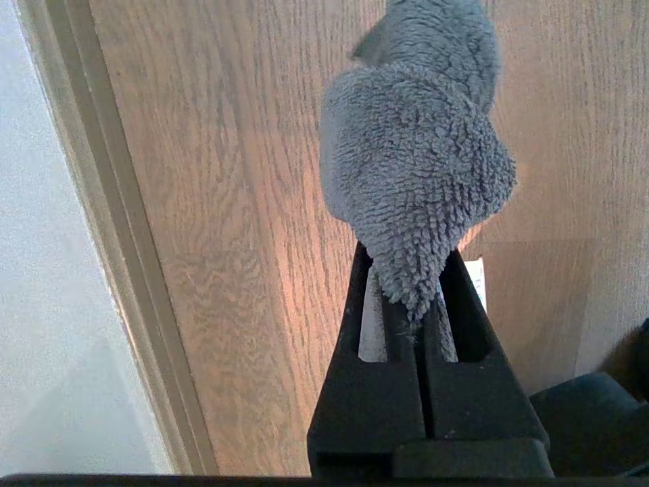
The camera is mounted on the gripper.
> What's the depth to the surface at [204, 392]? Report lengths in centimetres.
About 58.6 cm
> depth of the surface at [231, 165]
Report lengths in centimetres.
About 46.5 cm
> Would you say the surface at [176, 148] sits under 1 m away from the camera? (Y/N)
Y
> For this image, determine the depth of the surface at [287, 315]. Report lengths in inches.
About 21.0 in
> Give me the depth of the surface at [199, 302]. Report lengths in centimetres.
About 53.4 cm
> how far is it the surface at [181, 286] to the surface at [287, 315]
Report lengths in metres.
About 0.126 m
